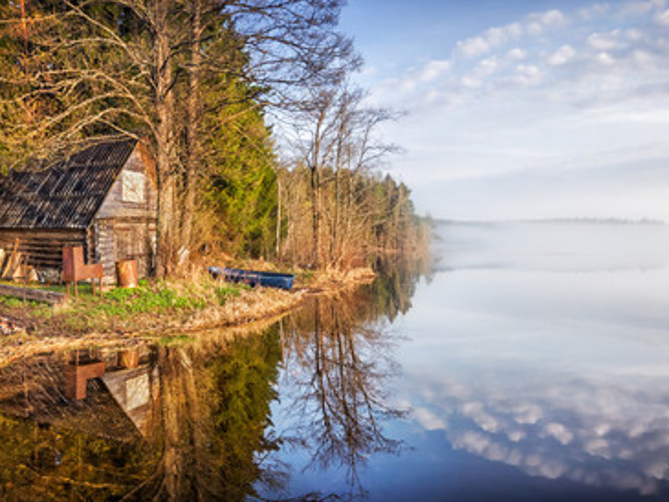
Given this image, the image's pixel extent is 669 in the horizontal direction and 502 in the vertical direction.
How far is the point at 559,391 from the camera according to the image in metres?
9.75

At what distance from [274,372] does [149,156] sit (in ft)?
49.2

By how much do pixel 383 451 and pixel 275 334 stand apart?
26.2 ft

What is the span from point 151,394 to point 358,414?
313 cm

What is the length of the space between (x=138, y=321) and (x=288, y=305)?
6.73 m

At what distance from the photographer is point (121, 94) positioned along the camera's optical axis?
1496cm

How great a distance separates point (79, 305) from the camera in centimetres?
1464

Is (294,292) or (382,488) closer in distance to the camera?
(382,488)

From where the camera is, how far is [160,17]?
51.1 feet

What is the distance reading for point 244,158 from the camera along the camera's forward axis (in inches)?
1092

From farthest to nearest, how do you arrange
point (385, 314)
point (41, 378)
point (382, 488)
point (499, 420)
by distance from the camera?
point (385, 314) → point (41, 378) → point (499, 420) → point (382, 488)

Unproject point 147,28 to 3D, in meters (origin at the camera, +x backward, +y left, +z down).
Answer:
(-16.53, 5.16, -6.19)

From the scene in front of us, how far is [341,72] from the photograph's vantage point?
15239 mm

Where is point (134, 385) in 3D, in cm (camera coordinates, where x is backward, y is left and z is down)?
(-937, 313, 213)

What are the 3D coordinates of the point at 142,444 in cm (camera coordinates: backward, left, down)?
(-686, 221, 224)

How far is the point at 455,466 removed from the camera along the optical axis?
658cm

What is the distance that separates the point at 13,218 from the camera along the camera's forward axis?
22.5 meters

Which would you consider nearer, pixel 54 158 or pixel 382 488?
pixel 382 488

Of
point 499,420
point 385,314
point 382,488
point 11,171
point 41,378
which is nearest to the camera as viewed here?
point 382,488

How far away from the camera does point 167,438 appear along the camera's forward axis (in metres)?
7.02

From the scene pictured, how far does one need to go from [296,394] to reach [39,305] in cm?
846

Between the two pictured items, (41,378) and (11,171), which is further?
(11,171)

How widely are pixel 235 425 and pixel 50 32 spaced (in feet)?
45.9
